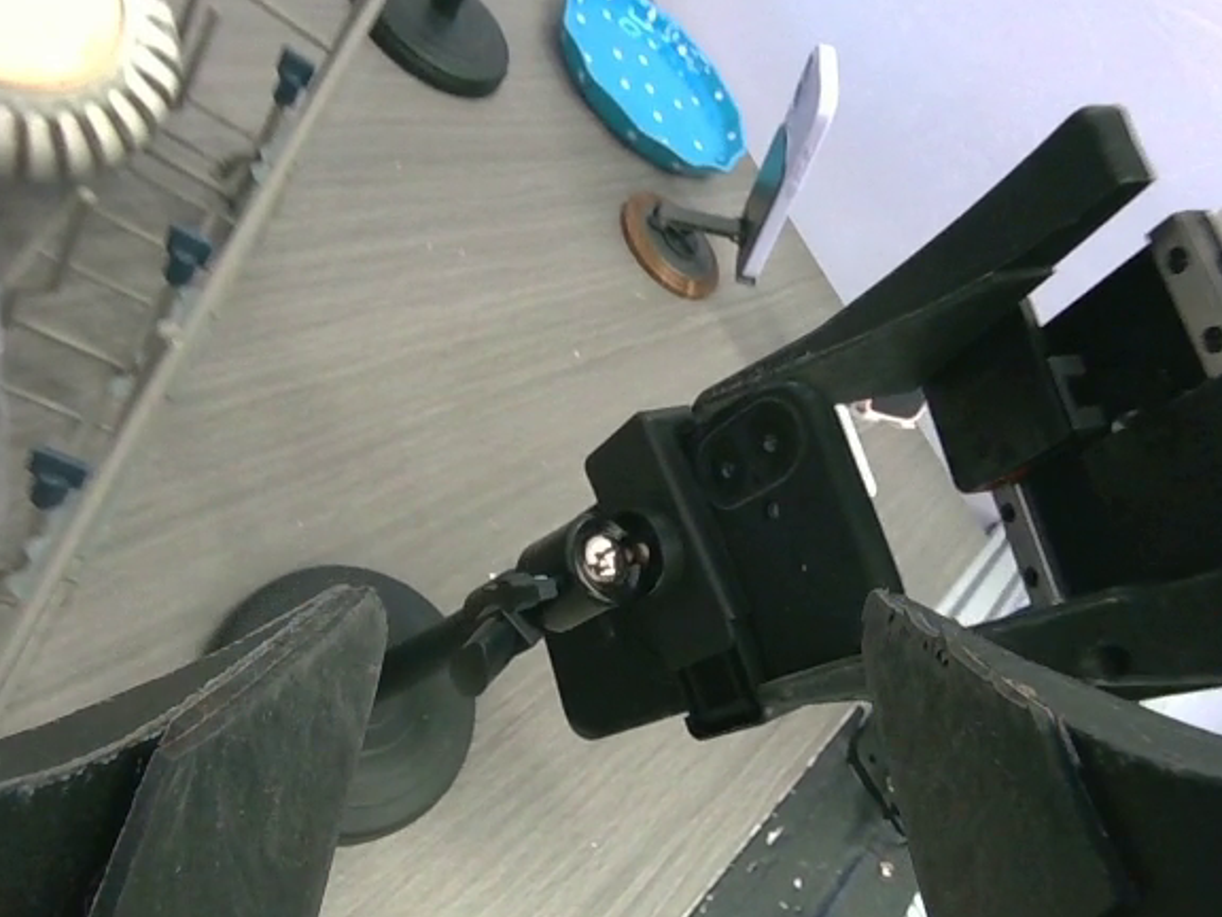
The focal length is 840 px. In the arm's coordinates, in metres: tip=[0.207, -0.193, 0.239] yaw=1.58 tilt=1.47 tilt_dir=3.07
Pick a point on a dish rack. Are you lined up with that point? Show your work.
Dish rack: at (149, 243)
Where the gripper would land if lowered vertically: (247, 819)
Error right in the picture ~ -0.099 m
Error up in the picture ~ 0.232 m
Picture right, in the arm's axes = (cos(yaw), sin(yaw)) = (cos(1.58), sin(1.58)) = (-0.009, 1.000)
Picture up, in the arm's axes = (-sin(yaw), cos(yaw)) = (-1.000, -0.009)
Move = error right * picture right + error up * picture up = -0.099 * (-0.009, 1.000) + 0.232 * (-1.000, -0.009) = (-0.231, -0.101) m
Target = tip + move = (0.207, -0.193) + (-0.231, -0.101) = (-0.024, -0.294) m
Distance to move = sqrt((-0.231)**2 + (-0.101)**2) = 0.252 m
Lined up (within 0.02 m)? 0.252 >= 0.02, so no
